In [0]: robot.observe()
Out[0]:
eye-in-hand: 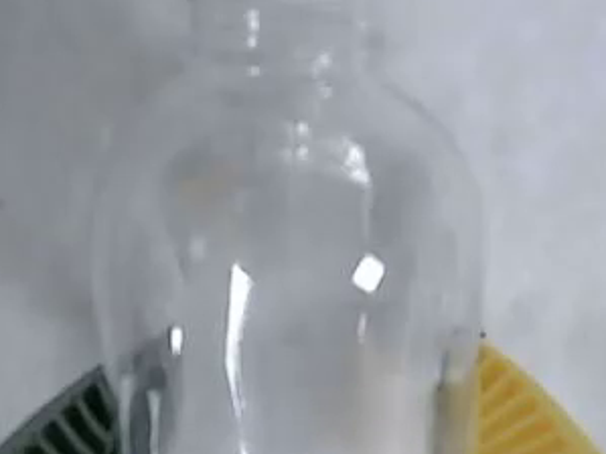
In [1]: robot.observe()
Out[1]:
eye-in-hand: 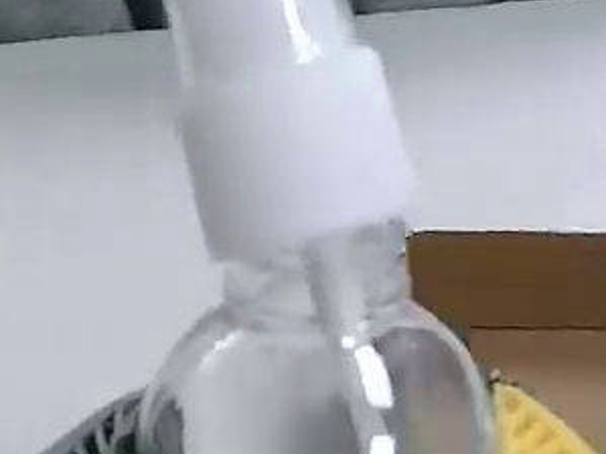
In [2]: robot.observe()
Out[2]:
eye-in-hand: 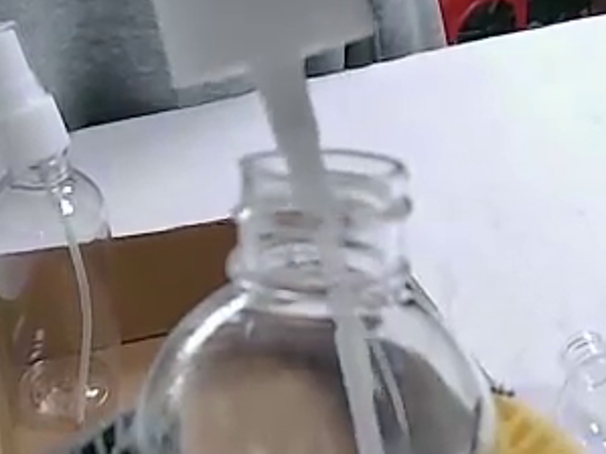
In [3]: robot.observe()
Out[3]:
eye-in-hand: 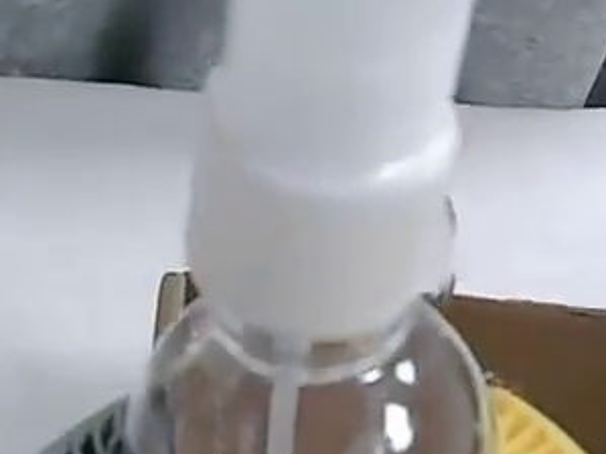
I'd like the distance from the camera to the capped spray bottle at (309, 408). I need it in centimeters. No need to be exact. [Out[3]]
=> ~9 cm.
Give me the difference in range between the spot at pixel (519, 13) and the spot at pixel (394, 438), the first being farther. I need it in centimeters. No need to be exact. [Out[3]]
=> ~35 cm.
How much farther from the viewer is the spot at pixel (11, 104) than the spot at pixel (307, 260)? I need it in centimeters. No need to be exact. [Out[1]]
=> ~29 cm.
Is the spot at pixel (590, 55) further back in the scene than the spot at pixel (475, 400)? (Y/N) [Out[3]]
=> Y.
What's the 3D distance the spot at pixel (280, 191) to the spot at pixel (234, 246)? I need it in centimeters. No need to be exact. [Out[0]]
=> ~1 cm.
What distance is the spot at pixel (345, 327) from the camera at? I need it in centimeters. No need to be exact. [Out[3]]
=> ~9 cm.
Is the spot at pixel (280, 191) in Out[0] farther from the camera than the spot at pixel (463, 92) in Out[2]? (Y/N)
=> N.
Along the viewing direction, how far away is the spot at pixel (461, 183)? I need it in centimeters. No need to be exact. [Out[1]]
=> ~38 cm.
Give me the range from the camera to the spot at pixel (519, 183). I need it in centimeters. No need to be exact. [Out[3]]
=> ~41 cm.
